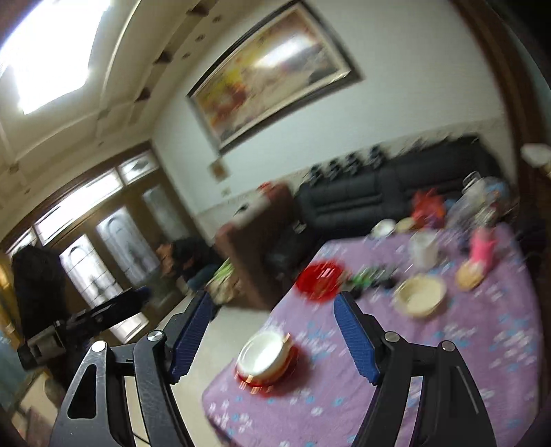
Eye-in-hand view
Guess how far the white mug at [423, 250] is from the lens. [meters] The depth is 0.521 m.
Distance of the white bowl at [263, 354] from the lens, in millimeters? About 540 mm.
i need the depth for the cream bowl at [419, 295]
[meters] That's 0.486 m.
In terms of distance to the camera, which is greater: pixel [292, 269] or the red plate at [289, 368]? Pixel [292, 269], by depth.
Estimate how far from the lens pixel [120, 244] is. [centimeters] Depth: 252.3 cm.
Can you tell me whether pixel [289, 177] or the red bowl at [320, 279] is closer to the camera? The red bowl at [320, 279] is closest.
